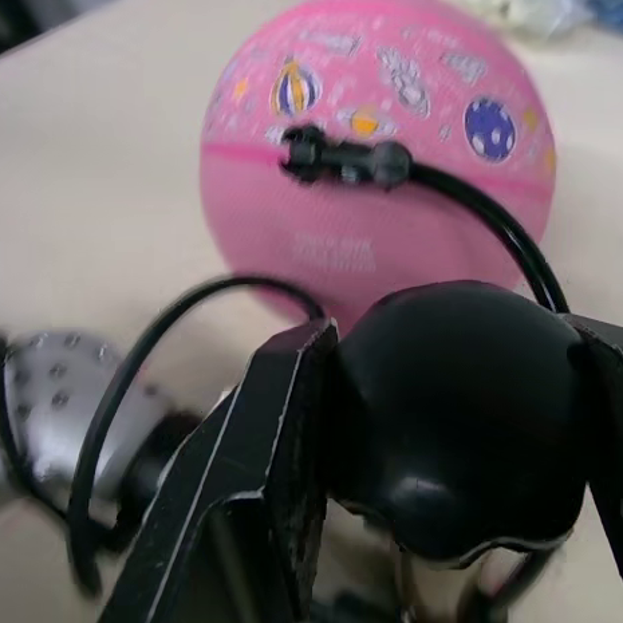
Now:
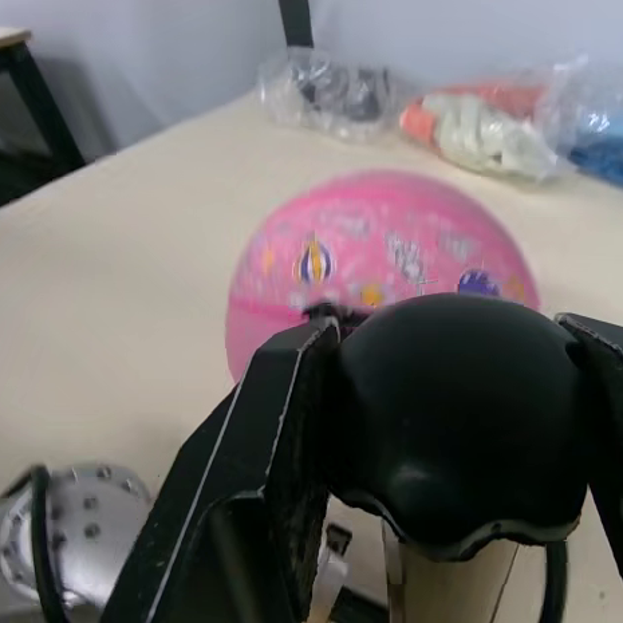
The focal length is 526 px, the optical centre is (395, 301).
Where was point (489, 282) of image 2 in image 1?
[502, 111]
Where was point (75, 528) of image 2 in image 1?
[42, 396]
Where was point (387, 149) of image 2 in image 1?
hidden
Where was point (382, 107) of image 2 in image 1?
out of view
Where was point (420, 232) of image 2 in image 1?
[419, 49]
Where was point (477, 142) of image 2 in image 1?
out of view
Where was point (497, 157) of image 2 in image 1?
[504, 9]
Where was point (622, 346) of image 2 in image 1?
on the gripper
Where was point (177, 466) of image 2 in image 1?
on the gripper
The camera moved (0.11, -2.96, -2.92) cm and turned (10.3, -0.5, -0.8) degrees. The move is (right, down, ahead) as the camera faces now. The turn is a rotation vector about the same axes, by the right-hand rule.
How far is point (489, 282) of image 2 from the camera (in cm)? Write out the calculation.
Same point in image 1: (502, 111)
Lens distortion: small
With the camera's turn undone = (502, 111) rotated by (-10.3, 0.5, 0.8) degrees = (504, 214)
Parallax in y = 214 − 282 = -68 px
Pixels from centre = 214 − 301 = -87 px
Depth = (focal length × move down − pixels from centre × move ahead) ÷ parallax = (526 × (-2.96) − (-87) × (-2.92)) ÷ (-68) = (-1556.96 − 254.04) ÷ (-68) = -1811 ÷ (-68) = 26.6 cm
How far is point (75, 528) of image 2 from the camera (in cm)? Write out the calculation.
Same point in image 1: (42, 396)
Lens distortion: too large to triangulate
Estimated depth ≈ 22.7 cm
